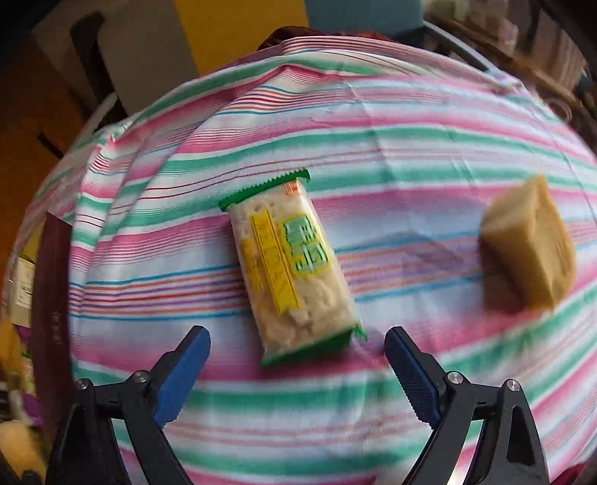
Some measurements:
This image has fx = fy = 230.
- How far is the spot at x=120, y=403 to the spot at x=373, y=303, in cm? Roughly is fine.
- A straight line from the spot at x=120, y=403 to the spot at x=373, y=303 would be 13 cm long.
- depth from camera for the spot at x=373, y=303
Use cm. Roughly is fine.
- The spot at x=373, y=303 is at a depth of 12 cm.
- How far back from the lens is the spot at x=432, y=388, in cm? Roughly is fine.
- The distance from the camera to the spot at x=432, y=388 is 6 cm.
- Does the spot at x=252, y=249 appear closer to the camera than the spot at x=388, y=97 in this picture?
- yes
